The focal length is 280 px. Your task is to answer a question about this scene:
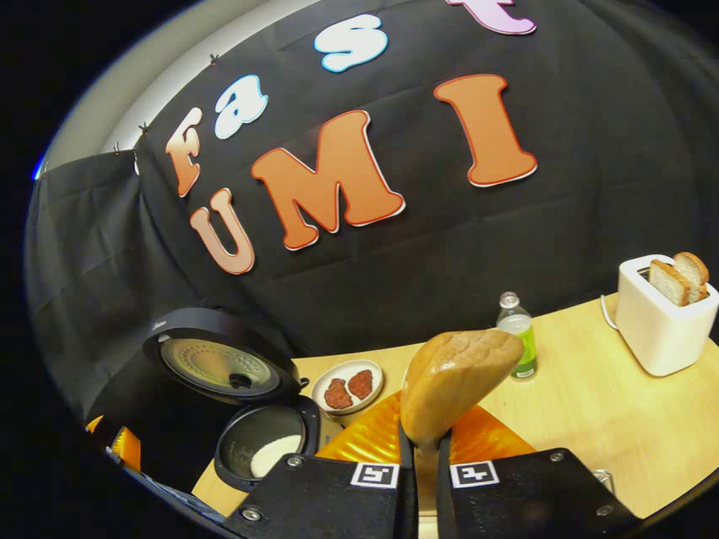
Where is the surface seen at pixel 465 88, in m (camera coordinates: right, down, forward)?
(0.206, -0.463, 0.447)

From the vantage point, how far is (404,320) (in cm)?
74.8

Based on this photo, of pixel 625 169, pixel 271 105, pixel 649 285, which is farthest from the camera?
pixel 271 105

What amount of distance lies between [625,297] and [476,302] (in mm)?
380

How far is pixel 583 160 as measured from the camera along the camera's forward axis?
1.358ft

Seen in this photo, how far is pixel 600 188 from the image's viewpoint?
0.421 metres

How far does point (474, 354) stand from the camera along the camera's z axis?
0.250 ft

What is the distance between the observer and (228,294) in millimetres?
934

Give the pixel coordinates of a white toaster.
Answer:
[660,318]

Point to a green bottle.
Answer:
(526, 357)

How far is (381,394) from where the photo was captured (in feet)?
1.850

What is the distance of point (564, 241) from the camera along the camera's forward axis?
508 millimetres

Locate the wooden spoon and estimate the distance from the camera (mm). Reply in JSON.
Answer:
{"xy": [458, 376], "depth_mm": 75}

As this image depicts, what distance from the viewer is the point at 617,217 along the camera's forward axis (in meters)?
0.426

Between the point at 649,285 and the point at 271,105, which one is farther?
the point at 271,105

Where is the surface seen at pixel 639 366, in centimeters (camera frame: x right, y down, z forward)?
(46.5, 20.0, 24.9)

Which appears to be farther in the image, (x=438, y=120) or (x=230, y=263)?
(x=230, y=263)

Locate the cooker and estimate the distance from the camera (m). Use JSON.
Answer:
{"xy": [263, 450], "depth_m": 0.394}

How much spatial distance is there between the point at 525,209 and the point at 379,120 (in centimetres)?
41.2

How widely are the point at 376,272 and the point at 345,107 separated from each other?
19.20 inches

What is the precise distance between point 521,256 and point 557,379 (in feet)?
1.116
